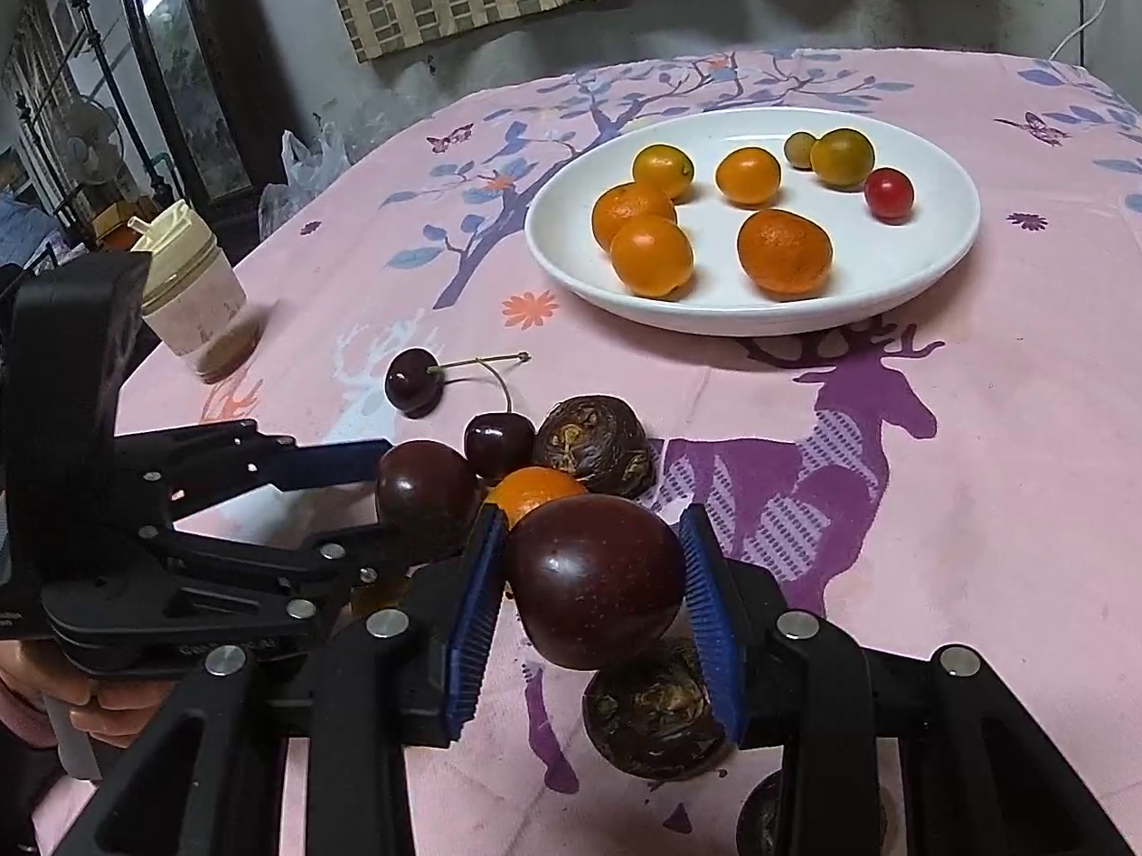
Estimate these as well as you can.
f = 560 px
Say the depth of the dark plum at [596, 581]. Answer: 10.4 centimeters
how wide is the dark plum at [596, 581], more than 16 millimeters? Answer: yes
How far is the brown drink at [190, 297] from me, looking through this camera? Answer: 30.2 centimeters
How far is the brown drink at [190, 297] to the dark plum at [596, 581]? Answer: 35.1 centimeters
